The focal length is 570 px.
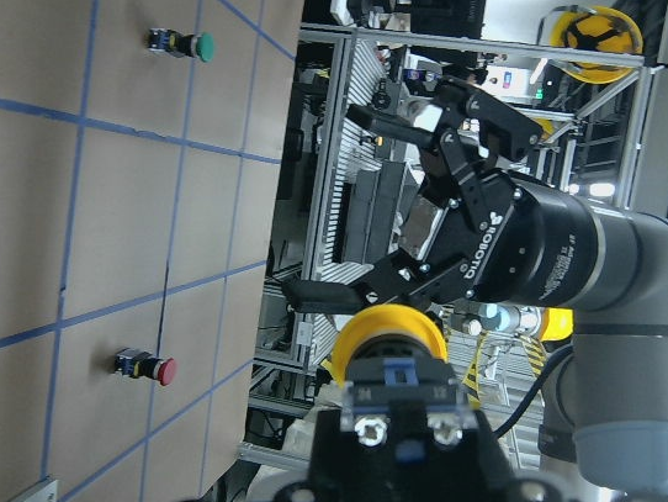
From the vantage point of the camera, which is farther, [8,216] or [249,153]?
[249,153]

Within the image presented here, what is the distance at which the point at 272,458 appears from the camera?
1.43 metres

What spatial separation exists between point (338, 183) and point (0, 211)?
1.48 meters

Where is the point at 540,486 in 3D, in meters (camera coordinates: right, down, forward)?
(0.041, 0.047, 0.113)

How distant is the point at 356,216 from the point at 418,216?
1849 millimetres

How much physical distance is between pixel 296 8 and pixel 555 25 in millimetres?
1036

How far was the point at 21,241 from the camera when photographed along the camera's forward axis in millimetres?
605

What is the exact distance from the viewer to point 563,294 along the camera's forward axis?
0.32 m

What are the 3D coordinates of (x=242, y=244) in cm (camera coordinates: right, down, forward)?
(-19.1, -1.3, 120.2)

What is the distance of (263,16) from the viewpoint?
111.0cm

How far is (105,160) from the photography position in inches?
28.12

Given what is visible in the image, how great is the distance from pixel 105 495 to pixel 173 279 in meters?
0.33

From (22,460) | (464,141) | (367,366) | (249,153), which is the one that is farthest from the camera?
(249,153)

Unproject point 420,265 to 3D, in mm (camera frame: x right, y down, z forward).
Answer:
(45, 8, 292)

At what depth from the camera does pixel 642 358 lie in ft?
1.22

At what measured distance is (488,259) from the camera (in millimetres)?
303

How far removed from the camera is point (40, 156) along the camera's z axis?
60.8 cm

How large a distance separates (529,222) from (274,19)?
1012mm

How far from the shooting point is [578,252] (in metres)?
0.31

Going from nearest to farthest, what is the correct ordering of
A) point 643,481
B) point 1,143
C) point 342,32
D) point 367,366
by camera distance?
1. point 367,366
2. point 643,481
3. point 1,143
4. point 342,32

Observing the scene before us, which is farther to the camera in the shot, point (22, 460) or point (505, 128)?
point (22, 460)

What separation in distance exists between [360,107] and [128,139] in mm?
595

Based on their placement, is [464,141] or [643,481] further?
[643,481]
